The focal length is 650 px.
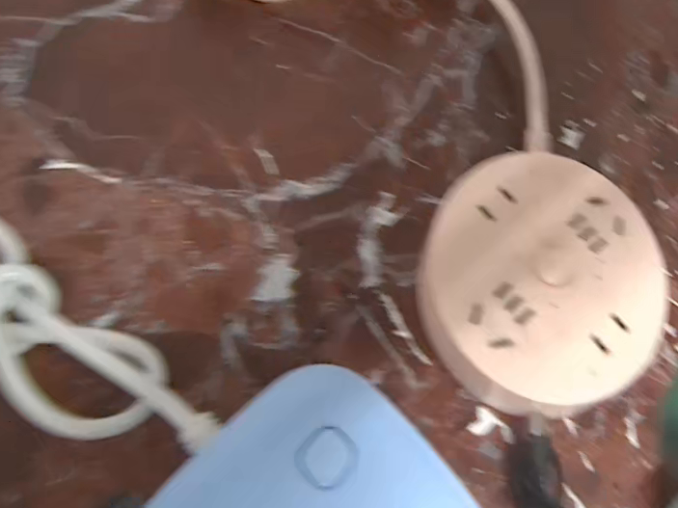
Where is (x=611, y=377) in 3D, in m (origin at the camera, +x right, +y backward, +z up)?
(0.105, -0.241, -0.045)

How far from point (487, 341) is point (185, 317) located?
11.7 cm

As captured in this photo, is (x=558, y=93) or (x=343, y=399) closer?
(x=343, y=399)

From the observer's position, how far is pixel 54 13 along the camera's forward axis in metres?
0.322

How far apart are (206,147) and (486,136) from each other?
0.129 meters

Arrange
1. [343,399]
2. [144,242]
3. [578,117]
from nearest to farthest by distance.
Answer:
[343,399]
[144,242]
[578,117]

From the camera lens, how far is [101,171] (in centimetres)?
29.6

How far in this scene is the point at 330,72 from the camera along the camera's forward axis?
0.318 metres

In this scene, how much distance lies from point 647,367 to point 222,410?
175mm

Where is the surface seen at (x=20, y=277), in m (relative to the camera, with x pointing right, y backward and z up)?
(-0.106, -0.257, -0.005)

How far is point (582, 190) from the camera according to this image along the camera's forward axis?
0.267 metres

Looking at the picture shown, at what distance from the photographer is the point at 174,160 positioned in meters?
0.298

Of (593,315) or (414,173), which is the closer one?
(593,315)

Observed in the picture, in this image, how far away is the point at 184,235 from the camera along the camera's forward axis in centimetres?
28.7

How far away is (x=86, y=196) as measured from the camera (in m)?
0.292

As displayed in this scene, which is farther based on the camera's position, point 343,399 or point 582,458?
point 582,458

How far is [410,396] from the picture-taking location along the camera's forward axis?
26.7cm

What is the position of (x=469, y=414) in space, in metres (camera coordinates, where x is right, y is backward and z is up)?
(0.054, -0.265, -0.059)

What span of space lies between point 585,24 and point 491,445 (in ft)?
0.719

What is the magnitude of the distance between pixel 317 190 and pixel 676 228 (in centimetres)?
17.3

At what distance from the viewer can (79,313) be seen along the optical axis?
27.6cm

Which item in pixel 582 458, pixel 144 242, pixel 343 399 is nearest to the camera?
pixel 343 399

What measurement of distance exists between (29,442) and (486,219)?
0.178m
